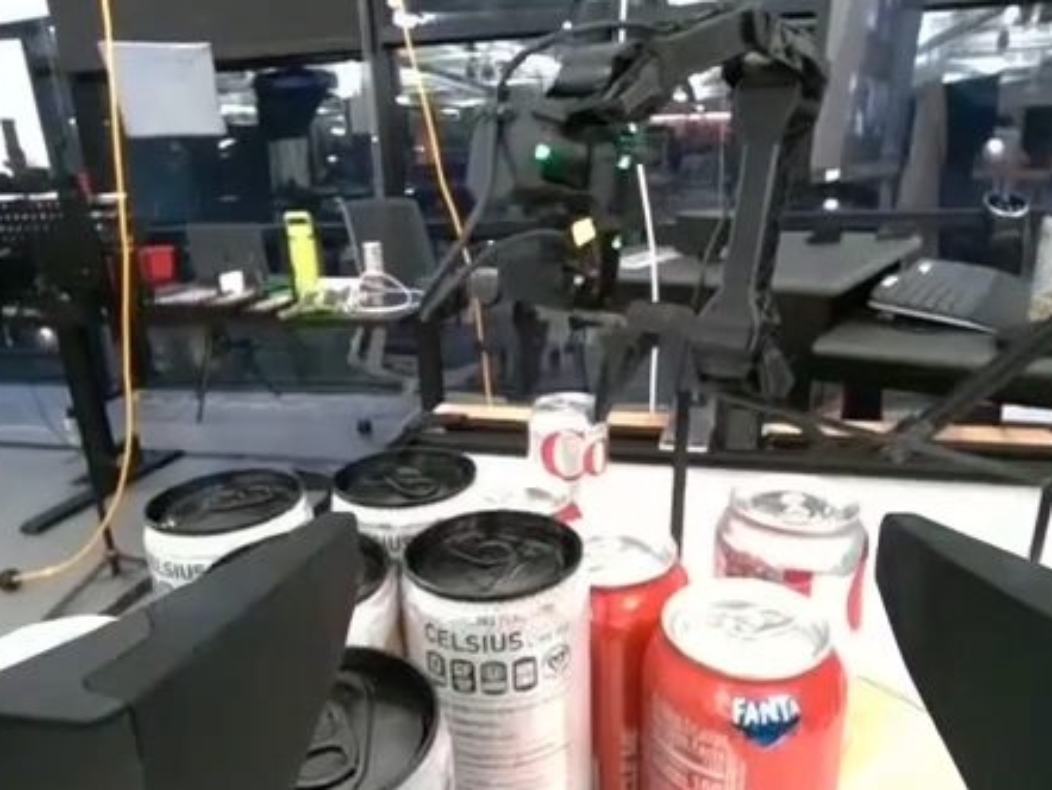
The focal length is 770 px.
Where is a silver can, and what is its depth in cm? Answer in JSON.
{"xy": [496, 581], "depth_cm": 22.0}
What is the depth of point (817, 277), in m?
1.118
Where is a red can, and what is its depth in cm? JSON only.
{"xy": [743, 667], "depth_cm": 23.1}
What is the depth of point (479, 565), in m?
0.229
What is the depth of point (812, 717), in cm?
22.9
